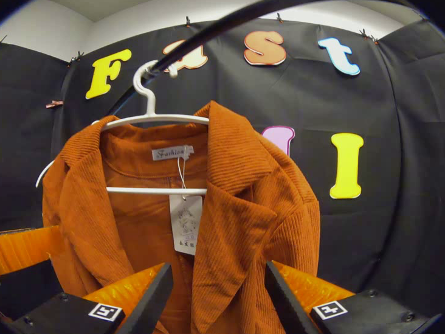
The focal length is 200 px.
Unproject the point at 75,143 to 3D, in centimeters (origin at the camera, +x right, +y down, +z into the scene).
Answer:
(-18.7, -3.8, 19.5)

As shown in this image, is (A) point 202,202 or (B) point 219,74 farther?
(B) point 219,74

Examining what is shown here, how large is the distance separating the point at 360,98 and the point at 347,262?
88.2cm

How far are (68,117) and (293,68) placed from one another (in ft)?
3.872

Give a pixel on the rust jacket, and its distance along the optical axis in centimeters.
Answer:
(191, 227), 22.1 centimeters

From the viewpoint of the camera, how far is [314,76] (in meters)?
0.705

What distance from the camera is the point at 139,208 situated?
0.239 meters

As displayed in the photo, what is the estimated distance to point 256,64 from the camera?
0.744 m

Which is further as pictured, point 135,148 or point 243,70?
point 243,70

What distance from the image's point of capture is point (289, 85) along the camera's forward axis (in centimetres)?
72.3

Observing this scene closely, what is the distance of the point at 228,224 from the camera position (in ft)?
0.596

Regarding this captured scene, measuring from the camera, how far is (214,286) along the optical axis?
174mm

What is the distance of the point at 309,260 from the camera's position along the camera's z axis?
0.623 feet

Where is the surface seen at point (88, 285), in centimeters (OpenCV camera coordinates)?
(-18.1, 17.7, 16.6)

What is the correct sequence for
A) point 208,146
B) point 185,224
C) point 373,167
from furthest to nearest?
point 373,167
point 185,224
point 208,146

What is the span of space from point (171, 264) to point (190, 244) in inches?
2.02

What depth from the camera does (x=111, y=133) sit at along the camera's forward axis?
0.223 meters

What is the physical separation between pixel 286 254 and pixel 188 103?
0.752 metres
